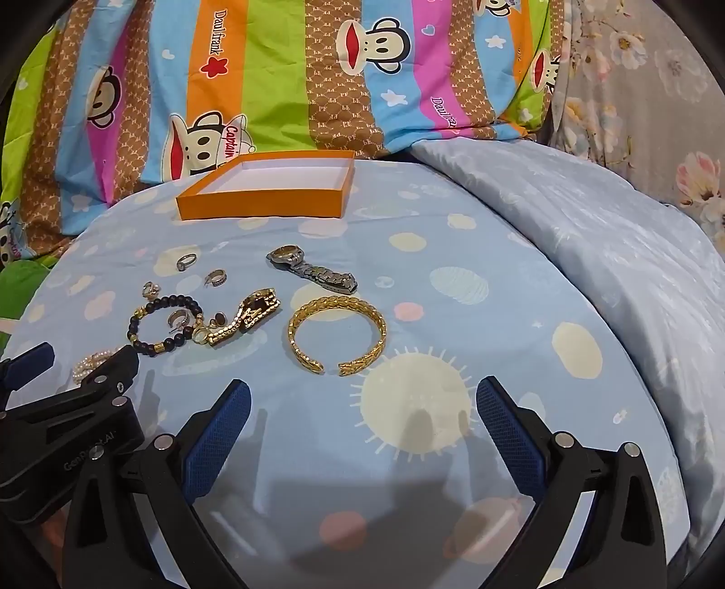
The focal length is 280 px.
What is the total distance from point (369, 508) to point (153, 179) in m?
0.682

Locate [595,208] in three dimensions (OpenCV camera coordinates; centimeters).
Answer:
(40.3, -16.8, 34.5)

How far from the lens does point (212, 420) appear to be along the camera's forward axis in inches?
3.04

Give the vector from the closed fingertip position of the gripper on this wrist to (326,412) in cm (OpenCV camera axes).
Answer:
(-2.0, 1.9, 0.9)

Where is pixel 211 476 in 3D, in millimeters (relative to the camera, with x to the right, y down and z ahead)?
(-49, 55, 68)

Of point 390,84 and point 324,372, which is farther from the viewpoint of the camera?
point 390,84

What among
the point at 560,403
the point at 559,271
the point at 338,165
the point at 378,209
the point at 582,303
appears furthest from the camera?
the point at 338,165

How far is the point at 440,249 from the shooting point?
25.6cm

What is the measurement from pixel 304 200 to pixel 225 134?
405 millimetres

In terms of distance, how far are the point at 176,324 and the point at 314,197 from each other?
0.616 feet

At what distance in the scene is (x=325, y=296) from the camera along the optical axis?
0.661ft

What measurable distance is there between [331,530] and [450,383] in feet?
0.336

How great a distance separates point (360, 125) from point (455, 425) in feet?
1.901

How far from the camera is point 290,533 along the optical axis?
91 mm

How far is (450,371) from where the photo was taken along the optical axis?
15.8 centimetres

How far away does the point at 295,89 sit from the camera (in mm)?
472

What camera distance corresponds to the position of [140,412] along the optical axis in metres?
0.121

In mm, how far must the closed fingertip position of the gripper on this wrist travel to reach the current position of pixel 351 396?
22

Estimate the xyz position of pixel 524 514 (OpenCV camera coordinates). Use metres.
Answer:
(0.080, 0.105, 0.094)

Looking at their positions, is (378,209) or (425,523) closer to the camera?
(425,523)

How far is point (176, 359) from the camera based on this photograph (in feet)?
0.498

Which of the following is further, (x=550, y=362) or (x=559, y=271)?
(x=559, y=271)

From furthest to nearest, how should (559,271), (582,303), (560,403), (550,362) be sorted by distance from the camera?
(559,271) → (582,303) → (550,362) → (560,403)

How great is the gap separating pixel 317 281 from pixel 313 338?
0.055 metres

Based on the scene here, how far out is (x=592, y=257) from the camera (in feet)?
0.692

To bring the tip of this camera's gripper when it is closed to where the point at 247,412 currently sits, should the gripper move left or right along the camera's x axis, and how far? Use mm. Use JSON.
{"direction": "left", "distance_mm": 50}

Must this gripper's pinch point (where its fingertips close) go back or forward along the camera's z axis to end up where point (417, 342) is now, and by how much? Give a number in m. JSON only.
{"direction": "forward", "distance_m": 0.044}
